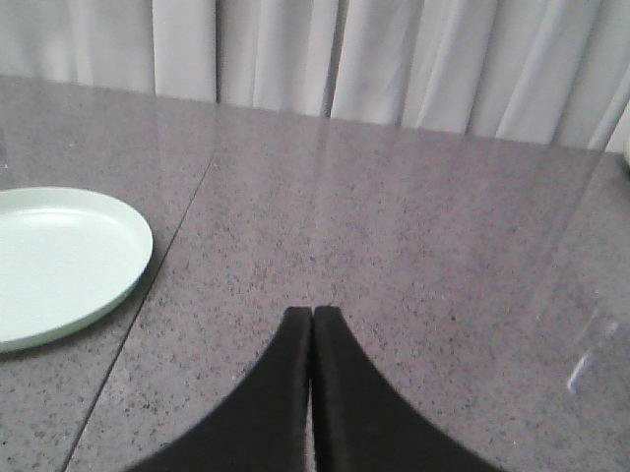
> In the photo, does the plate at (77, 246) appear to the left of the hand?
Yes
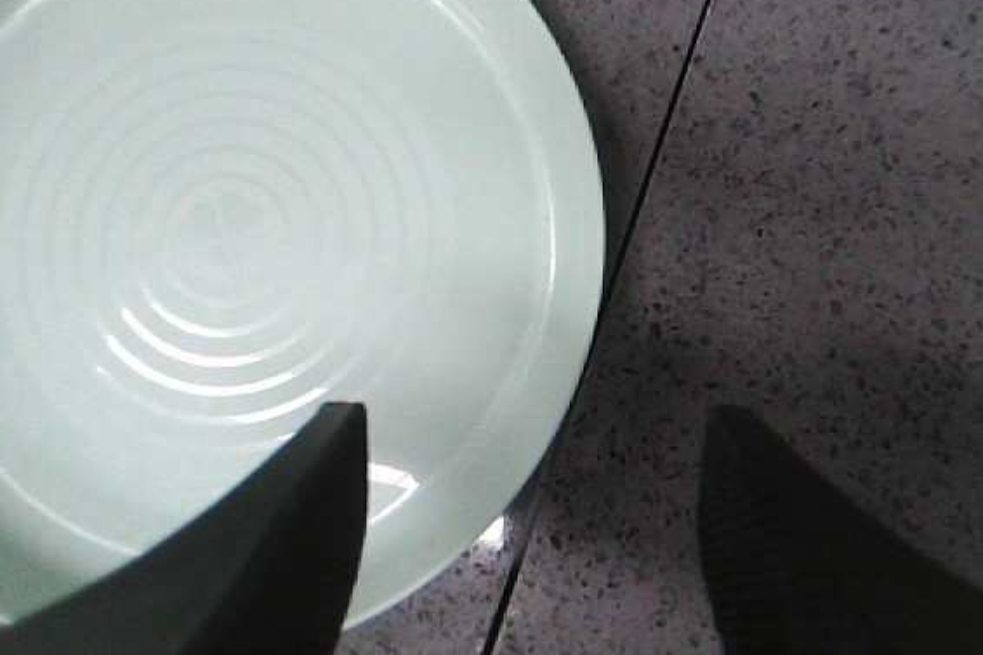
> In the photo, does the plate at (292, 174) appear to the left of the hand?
Yes
